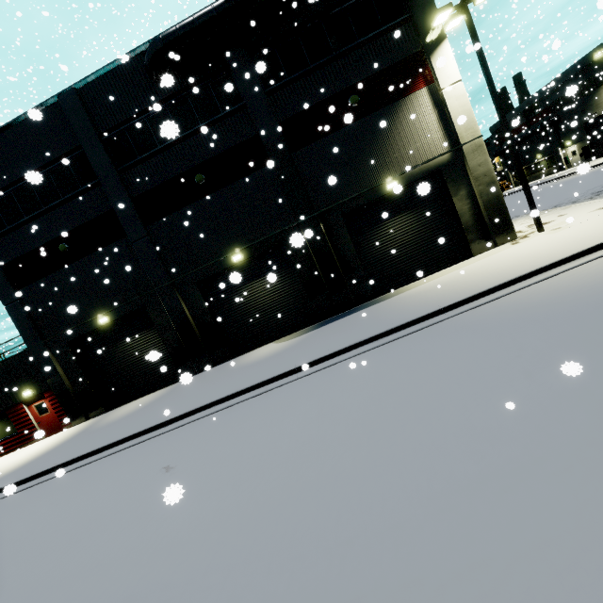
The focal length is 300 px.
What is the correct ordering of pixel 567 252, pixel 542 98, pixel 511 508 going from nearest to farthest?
1. pixel 511 508
2. pixel 567 252
3. pixel 542 98

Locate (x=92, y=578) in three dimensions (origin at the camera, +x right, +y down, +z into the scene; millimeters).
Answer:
(-3420, 4548, 4941)

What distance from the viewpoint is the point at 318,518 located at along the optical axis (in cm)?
413

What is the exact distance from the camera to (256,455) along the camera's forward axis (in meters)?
6.36

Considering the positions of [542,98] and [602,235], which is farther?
[542,98]

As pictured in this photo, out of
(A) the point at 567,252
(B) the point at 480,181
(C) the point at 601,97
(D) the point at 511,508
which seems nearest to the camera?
(D) the point at 511,508

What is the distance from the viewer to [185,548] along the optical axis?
4680 mm

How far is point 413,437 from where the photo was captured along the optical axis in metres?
4.84

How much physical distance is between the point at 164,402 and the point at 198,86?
14416 millimetres

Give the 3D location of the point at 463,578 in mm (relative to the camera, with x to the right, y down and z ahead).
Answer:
(1504, 2583, 2807)

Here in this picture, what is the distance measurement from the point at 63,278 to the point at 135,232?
15.8ft

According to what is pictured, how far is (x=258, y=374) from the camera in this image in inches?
433

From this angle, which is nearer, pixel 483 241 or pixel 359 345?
pixel 359 345

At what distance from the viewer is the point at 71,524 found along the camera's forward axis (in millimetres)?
6980

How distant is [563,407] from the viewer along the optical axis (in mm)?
4145

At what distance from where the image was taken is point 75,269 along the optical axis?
51.3ft

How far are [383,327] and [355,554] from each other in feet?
23.0

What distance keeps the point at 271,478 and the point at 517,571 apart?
3.76 metres

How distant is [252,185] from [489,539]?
14592mm

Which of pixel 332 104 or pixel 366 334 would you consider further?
pixel 332 104

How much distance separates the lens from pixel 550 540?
9.19ft

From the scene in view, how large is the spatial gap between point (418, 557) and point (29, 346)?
20.5 meters

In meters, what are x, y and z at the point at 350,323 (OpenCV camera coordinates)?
(2.01, 0.90, 12.23)
